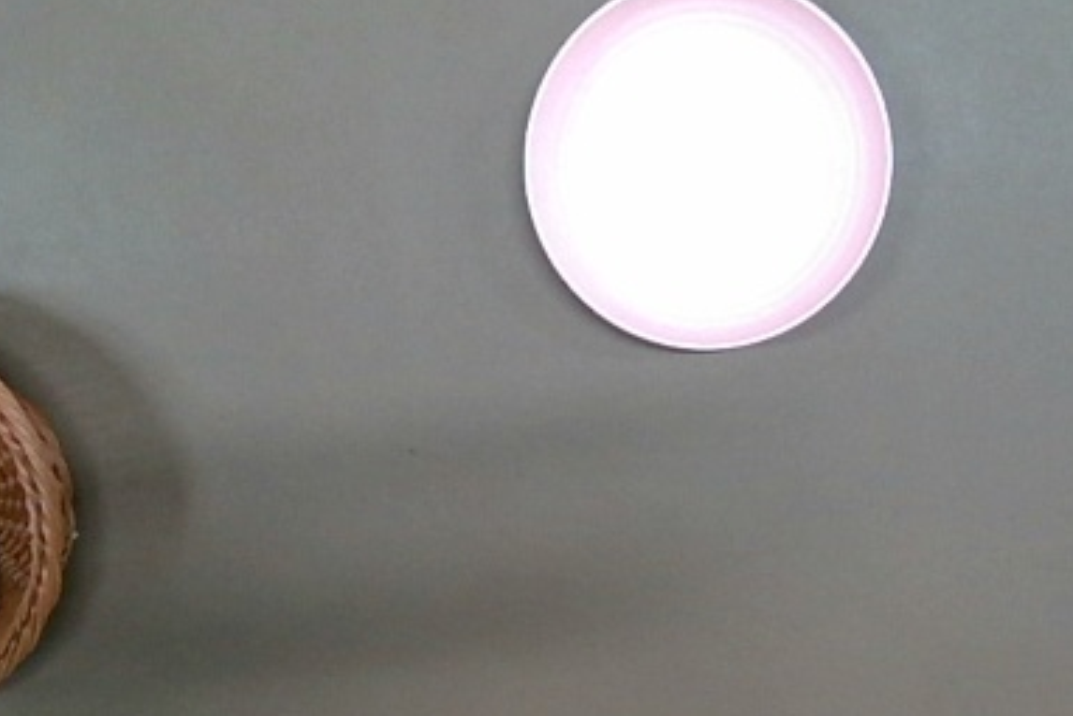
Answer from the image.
**check: width of the pink plate at [709, 138] < 10 cm?**
no

**Give the depth of the pink plate at [709, 138] relative to the camera. Round it.**
59 cm

**Depth of the wicker basket at [4, 445] from the viewer? Round it.**
57 cm

